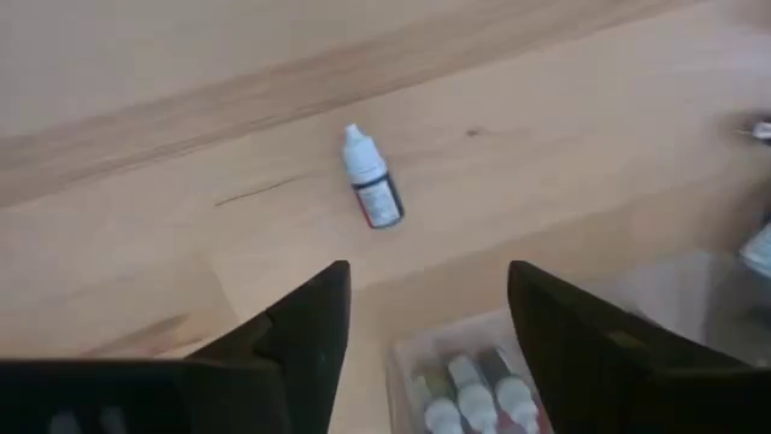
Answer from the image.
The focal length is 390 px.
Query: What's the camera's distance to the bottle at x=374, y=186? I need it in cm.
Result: 17.3 cm.
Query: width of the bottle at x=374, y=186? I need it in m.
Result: Around 0.017 m, I'd say.
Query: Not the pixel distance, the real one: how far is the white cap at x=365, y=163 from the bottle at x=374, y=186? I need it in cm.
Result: That's roughly 1.1 cm.
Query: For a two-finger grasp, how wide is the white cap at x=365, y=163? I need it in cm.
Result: Looks like 1.5 cm.
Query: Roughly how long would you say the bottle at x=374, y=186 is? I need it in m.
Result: Approximately 0.049 m.
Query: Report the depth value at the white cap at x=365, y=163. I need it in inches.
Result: I'd estimate 6.7 in.
